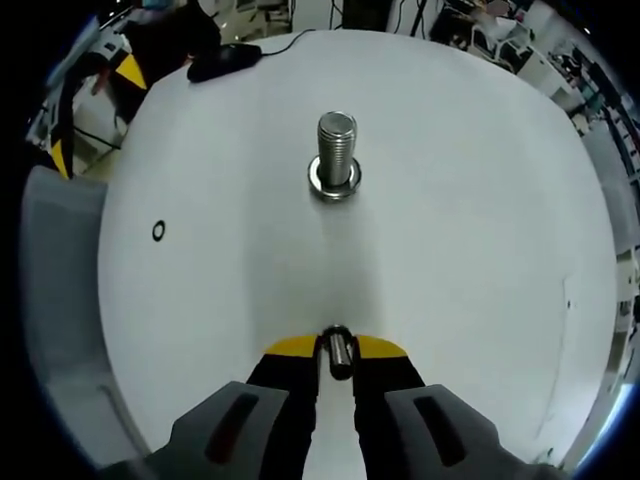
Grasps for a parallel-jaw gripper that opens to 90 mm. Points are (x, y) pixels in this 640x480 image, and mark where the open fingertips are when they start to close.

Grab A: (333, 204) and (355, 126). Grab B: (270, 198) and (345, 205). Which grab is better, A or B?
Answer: A

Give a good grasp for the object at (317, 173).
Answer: [[300, 157], [369, 162]]

